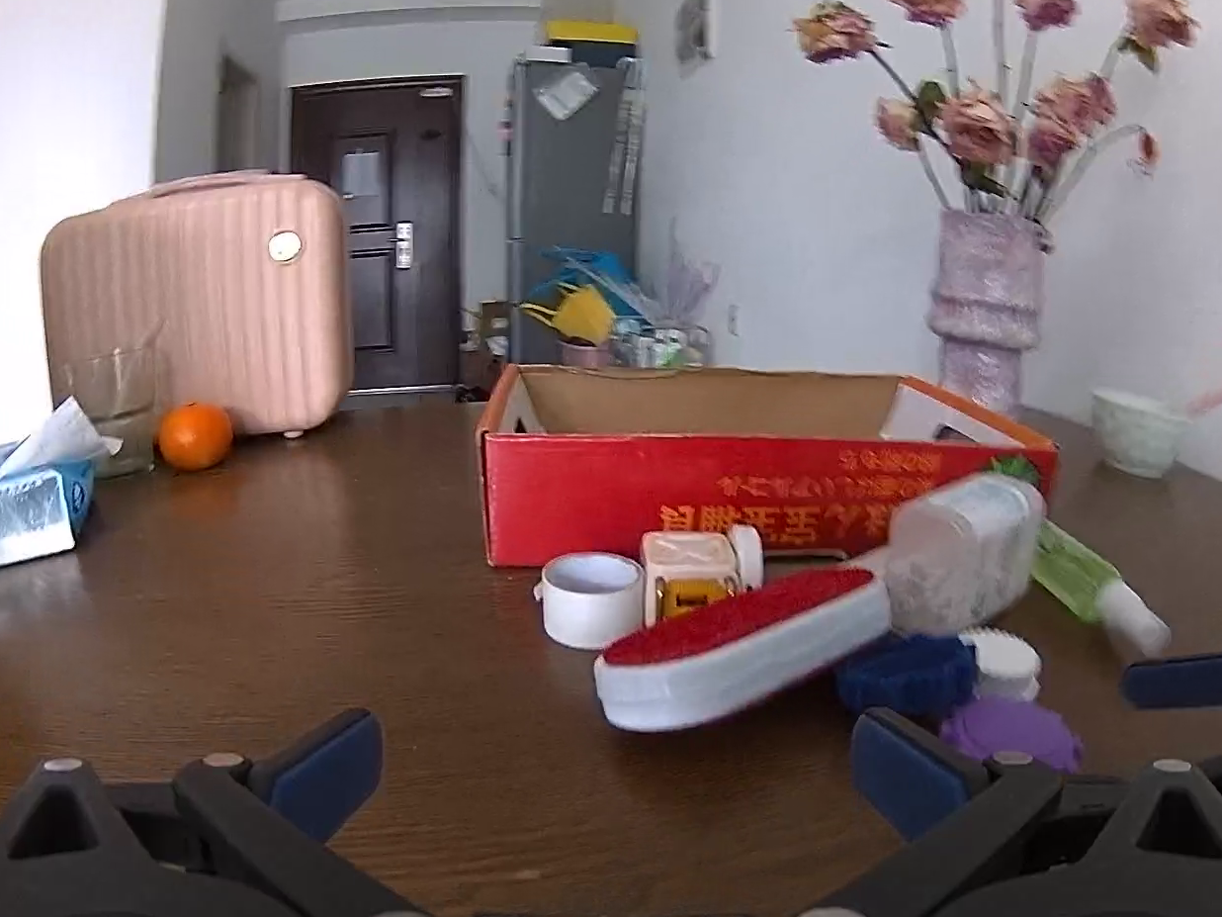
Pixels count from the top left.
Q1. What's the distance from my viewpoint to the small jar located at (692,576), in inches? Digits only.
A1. 12.0

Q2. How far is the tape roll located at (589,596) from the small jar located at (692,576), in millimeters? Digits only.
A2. 44

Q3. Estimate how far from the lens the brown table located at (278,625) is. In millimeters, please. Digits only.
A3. 311

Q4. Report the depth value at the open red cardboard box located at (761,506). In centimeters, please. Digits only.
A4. 36.2

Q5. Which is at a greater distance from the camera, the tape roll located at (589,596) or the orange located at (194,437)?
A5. orange

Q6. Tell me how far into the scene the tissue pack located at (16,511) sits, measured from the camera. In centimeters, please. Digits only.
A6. 34.7

